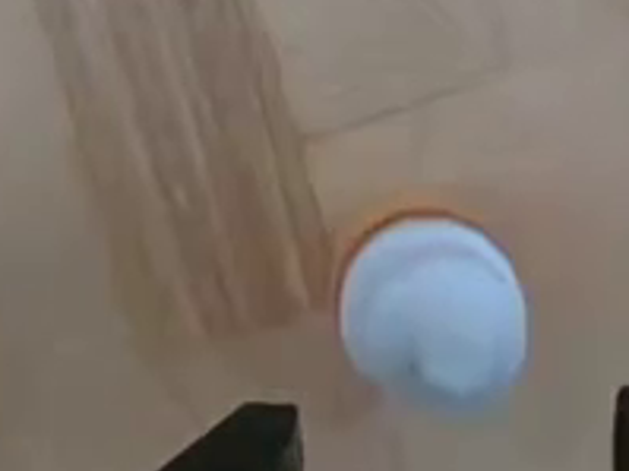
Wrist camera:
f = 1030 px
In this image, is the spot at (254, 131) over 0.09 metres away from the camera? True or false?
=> True
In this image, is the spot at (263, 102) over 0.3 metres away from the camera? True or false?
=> False
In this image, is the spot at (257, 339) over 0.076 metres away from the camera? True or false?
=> True
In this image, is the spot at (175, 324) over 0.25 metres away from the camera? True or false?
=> False
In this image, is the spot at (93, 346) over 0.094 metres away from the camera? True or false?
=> True
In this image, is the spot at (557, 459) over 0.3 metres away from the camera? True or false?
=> False
